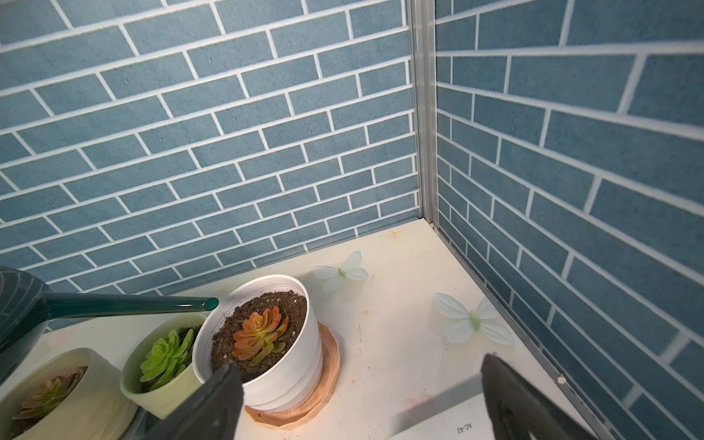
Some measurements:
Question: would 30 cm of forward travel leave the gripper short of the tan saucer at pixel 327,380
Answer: No

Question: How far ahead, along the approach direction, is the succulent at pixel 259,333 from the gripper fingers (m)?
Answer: 0.137

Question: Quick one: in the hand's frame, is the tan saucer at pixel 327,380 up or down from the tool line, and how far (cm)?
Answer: 22.7 down

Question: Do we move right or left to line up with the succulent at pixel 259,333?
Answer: left

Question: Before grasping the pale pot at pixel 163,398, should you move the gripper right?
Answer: No

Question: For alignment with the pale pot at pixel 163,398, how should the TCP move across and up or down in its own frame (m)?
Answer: 0.215 left, 0.192 down

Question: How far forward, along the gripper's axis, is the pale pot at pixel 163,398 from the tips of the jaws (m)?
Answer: 0.102

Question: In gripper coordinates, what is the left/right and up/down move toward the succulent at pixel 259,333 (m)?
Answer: 0.111 left, 0.135 down

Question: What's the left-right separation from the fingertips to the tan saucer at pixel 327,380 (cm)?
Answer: 3.9 left

